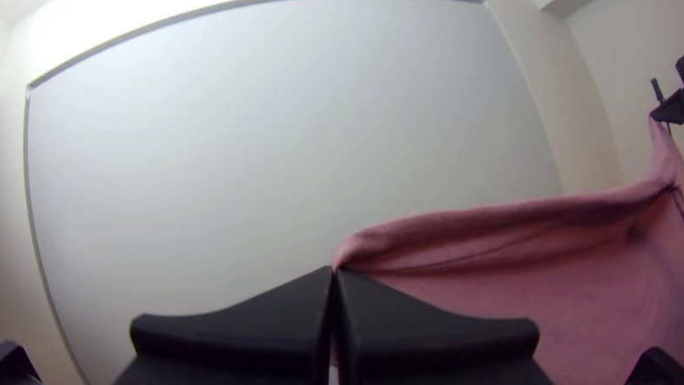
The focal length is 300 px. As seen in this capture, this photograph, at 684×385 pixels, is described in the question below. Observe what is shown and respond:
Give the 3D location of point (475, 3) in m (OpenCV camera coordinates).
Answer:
(0.618, -0.866, 1.061)

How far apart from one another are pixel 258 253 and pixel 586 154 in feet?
5.098

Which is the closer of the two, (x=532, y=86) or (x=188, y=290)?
(x=188, y=290)

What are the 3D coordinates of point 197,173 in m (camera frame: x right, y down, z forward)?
(-0.363, -0.048, 0.684)

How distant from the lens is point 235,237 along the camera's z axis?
688 mm

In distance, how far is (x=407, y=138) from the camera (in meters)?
0.846

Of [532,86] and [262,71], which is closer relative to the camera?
[262,71]

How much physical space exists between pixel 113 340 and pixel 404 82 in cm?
114.8

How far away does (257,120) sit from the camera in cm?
74.2

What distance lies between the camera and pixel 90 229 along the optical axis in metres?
0.582

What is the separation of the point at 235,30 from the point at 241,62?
0.125m

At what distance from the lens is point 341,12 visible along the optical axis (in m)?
0.859

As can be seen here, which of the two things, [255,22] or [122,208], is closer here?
[122,208]

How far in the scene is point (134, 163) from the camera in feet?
2.103

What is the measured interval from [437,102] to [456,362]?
95.7cm

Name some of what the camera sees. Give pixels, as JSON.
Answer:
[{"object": "cloth", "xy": [499, 243]}]

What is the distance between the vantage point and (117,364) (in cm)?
54.0

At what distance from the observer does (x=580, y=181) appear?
107.9 cm
